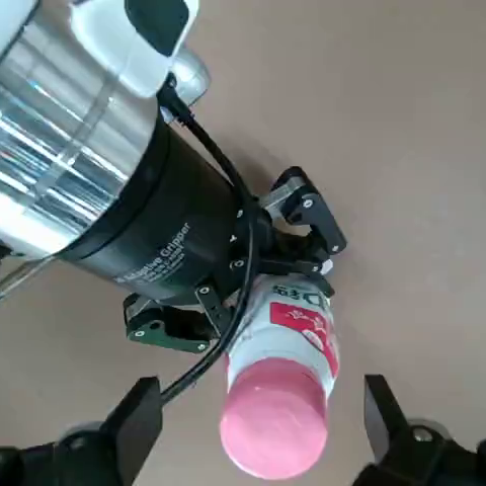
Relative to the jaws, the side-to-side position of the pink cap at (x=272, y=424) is 0.004 m right.
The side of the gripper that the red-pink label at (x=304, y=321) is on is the right.
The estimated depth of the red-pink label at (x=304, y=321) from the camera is 0.189 m.
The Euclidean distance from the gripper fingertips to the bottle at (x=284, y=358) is 0.012 m.
